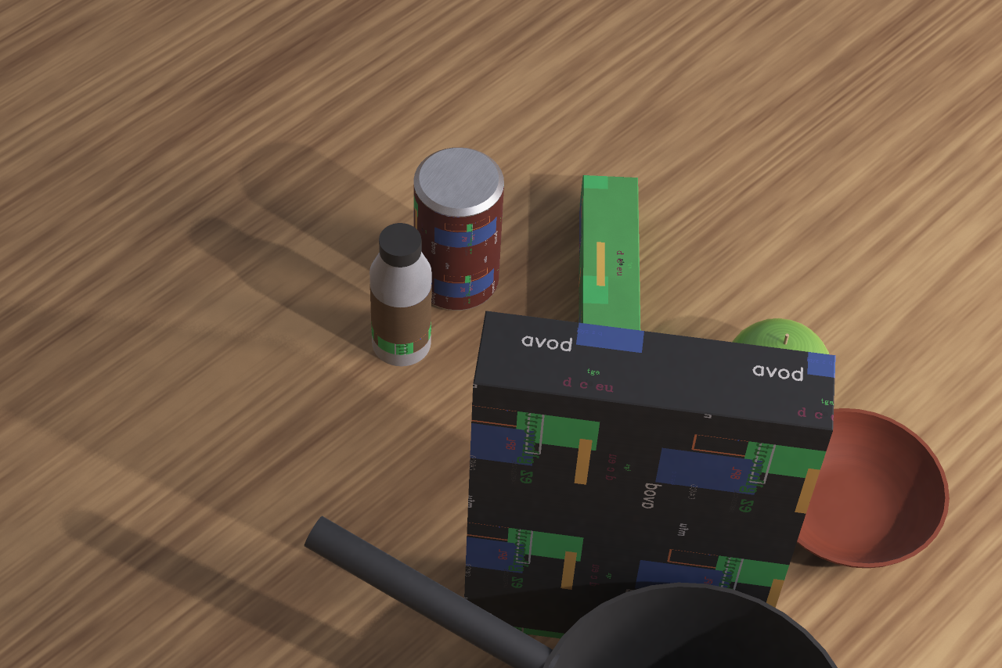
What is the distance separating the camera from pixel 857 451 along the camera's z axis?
139.0 cm

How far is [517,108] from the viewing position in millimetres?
1589

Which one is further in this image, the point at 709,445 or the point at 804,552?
the point at 804,552

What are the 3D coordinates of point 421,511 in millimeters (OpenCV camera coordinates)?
(-57, 127, 1359)

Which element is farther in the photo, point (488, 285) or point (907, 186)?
point (907, 186)

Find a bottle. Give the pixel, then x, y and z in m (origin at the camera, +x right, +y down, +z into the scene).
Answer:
(401, 297), at (-0.071, -0.026, 1.362)

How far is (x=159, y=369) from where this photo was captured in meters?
1.422

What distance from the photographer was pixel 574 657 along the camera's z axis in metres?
1.212

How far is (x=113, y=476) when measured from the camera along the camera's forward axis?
136.6 cm

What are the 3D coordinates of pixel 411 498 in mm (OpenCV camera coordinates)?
(-64, 118, 1364)

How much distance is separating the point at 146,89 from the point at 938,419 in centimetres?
69.8

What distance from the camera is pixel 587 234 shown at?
146.2 centimetres

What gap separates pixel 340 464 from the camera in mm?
1379

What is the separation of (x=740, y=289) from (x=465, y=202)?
25.0 centimetres

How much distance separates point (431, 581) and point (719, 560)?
0.592 ft

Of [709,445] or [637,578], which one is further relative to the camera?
[637,578]

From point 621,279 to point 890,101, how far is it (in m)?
0.333

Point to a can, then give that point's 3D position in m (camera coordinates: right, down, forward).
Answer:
[459, 224], at (-0.030, -0.079, 1.375)

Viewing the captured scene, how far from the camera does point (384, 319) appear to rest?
1388mm
